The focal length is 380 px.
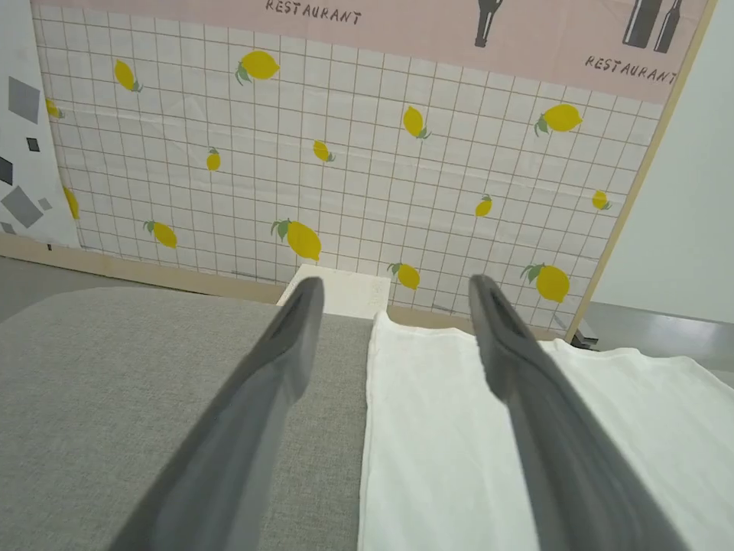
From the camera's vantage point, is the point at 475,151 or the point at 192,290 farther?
the point at 192,290

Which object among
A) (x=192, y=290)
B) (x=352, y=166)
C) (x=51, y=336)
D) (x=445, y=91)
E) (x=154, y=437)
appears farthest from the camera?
(x=192, y=290)

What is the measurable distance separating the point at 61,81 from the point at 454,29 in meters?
0.82

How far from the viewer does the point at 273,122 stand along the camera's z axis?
772 mm

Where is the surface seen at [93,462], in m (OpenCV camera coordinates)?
(-0.162, 0.111, 0.224)

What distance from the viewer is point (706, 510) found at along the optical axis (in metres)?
0.23

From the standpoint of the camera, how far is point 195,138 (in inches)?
31.75

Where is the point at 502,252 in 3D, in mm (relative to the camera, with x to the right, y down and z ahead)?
(311, -53, 852)

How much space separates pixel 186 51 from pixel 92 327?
0.63 m

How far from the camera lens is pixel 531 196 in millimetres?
784

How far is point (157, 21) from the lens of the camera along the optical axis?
27.61 inches

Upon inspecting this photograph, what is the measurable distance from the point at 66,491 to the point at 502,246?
2.678 ft

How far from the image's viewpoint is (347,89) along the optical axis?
727mm

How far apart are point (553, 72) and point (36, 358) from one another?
844 mm

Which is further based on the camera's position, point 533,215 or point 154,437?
point 533,215

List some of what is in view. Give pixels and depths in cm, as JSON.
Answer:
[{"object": "lemon-print grid panel", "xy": [353, 154], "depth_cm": 78.6}, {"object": "garment", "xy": [445, 429], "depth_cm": 27.1}]

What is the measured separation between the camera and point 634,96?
67.1 centimetres

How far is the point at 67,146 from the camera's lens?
847 mm
